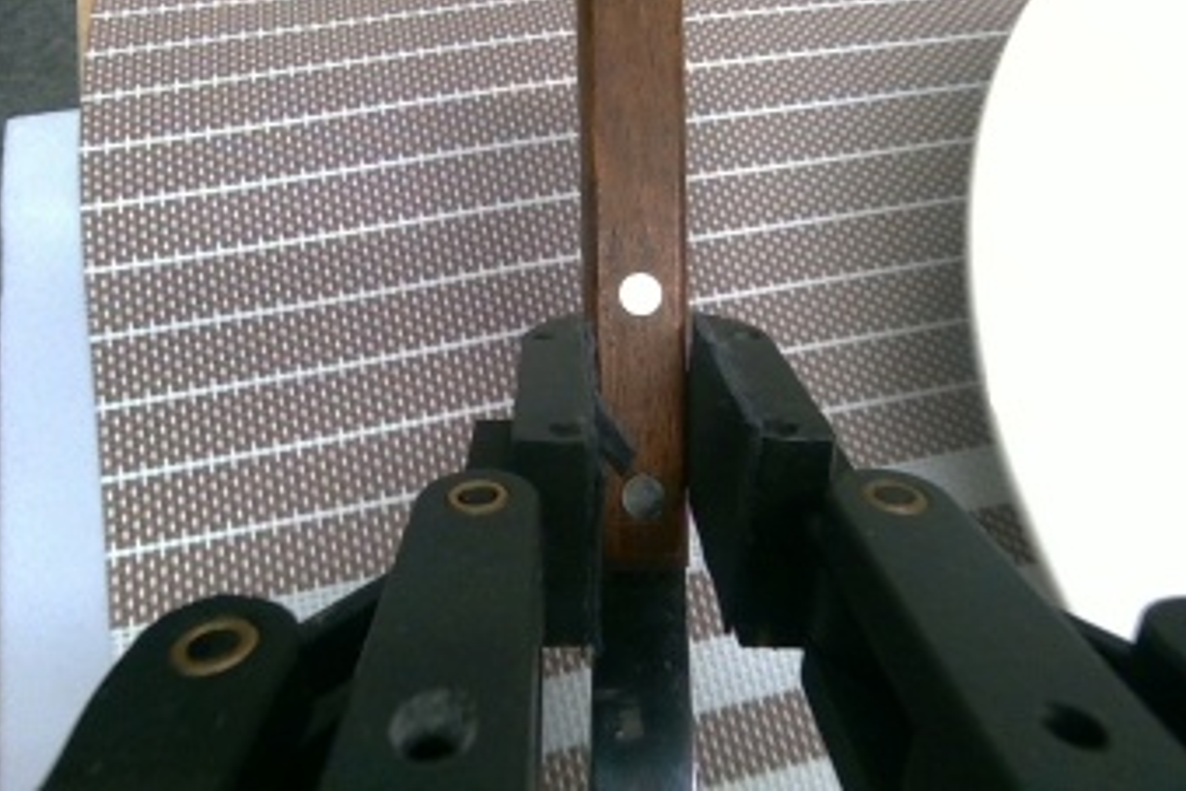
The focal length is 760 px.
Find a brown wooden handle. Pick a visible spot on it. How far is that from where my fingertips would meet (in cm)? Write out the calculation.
Where the fingertips would meet: at (632, 415), depth ~ 11.2 cm
Brown wooden handle: at (631, 68), depth ~ 9.5 cm
Forward = object depth - fingertip depth = 9.5 - 11.2 = -1.7 cm
Right of the fingertips ~ -0.2 cm
Down from the fingertips ~ -4.5 cm
Total distance = sqrt(forward**2 + right**2 + down**2) = sqrt((-1.7)**2 + (-0.2)**2 + (-4.5)**2) = 4.8 cm
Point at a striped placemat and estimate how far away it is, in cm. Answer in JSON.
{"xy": [334, 141], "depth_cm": 14.9}
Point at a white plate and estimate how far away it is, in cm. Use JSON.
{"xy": [1138, 190], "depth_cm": 14.0}
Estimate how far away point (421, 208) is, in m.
0.15
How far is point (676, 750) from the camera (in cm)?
8.9
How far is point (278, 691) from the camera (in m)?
0.06
